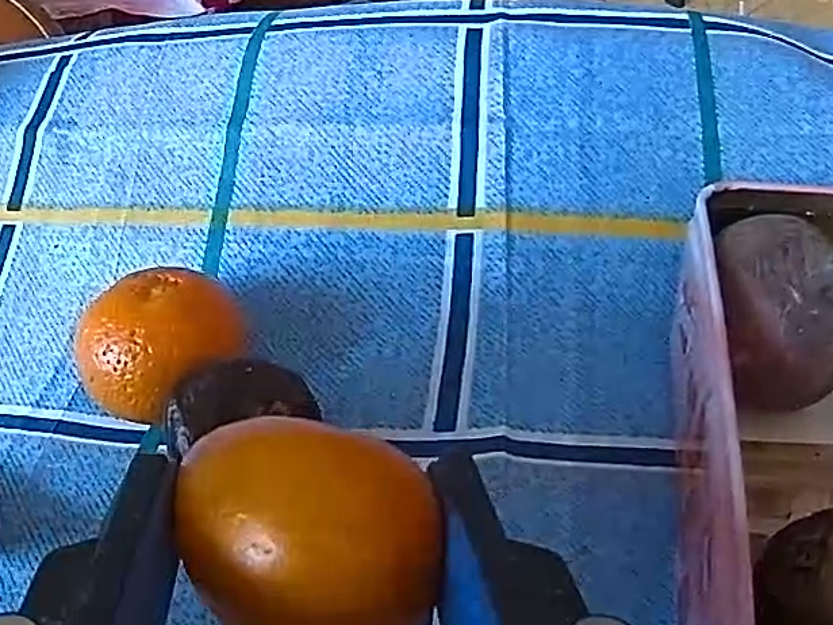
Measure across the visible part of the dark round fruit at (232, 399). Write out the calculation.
Real size: about 3.4 cm
Edges: (164, 417), (303, 381)
Size in pixels = sqrt((303 - 164)^2 + (417 - 381)^2) = 144 px
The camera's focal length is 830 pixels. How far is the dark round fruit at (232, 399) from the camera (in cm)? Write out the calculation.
Distance from the camera = focal length * real size / size in pixels = 830 * 3.4 / 144 = 19.6 cm
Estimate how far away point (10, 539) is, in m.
0.196
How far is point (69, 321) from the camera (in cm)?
26.3
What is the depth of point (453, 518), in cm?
10.0
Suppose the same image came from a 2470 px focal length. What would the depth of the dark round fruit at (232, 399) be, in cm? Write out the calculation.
Distance from the camera = focal length * real size / size in pixels = 2470 * 3.4 / 144 = 58.3 cm
